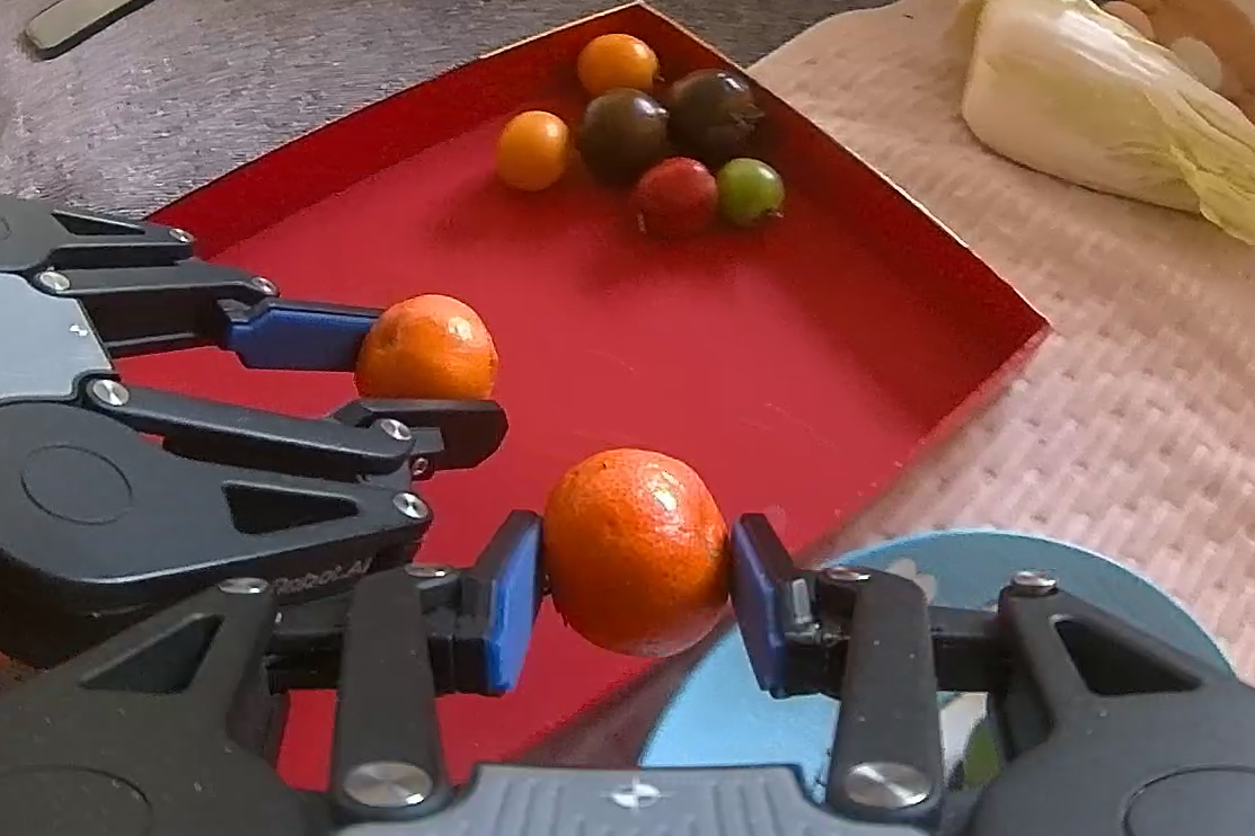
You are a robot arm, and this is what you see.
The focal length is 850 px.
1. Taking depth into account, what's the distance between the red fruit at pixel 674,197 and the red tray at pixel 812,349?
~8 centimeters
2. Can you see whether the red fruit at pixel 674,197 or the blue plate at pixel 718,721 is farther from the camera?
That's the red fruit.
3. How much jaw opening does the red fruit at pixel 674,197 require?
It's about 3 centimeters across.
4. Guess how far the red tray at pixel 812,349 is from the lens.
30 centimeters.
